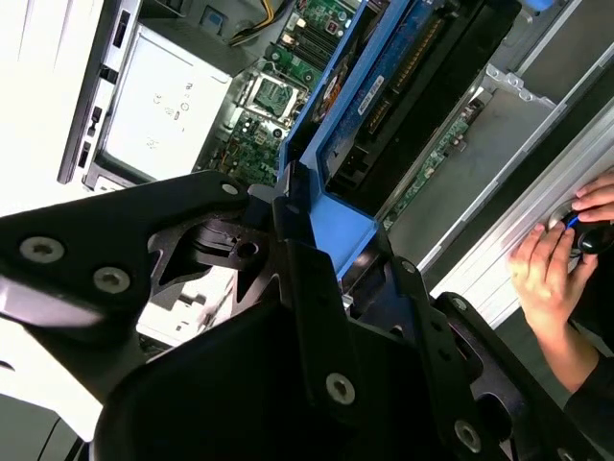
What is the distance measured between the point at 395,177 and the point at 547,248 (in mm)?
473

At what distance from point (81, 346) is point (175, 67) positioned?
28.4 centimetres

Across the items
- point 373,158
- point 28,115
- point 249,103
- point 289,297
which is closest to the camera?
point 289,297

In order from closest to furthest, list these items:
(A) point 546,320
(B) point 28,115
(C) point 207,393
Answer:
(C) point 207,393
(B) point 28,115
(A) point 546,320

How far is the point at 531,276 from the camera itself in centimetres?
53.5

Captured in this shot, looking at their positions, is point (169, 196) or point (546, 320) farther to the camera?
point (546, 320)

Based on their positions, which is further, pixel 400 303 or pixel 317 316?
pixel 400 303

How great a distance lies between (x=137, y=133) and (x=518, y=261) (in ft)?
1.70

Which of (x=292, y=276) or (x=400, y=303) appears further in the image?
(x=400, y=303)

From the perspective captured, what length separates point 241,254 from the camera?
0.366ft

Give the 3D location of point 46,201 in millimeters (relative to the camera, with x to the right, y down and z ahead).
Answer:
(-376, -40, 544)

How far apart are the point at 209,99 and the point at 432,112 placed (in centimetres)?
22.9

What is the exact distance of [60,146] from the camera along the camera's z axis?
320 mm

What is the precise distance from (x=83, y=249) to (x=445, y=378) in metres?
0.08

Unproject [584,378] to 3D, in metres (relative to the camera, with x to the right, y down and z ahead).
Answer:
(0.459, 0.247, 0.618)

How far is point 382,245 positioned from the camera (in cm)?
13.7

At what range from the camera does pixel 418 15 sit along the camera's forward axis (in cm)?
12.5

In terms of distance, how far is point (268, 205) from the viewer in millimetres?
121

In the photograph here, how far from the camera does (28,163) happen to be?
0.52 m

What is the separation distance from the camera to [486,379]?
103 mm

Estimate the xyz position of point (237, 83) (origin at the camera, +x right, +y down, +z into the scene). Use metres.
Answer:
(-0.063, -0.135, 0.350)

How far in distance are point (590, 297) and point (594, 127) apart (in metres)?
0.42

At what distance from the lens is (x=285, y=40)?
39.8cm
